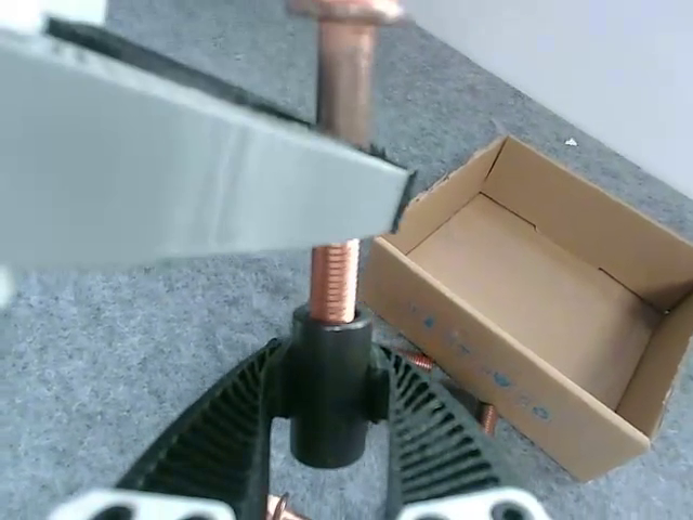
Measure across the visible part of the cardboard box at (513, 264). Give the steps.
True size ~ 15.6 cm
Edge pixels: (425, 192), (669, 390)
Size in pixels = sqrt((669 - 425)**2 + (390 - 192)**2) = 314 px
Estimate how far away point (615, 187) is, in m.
0.416
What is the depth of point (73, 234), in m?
0.049
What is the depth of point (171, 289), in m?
0.266
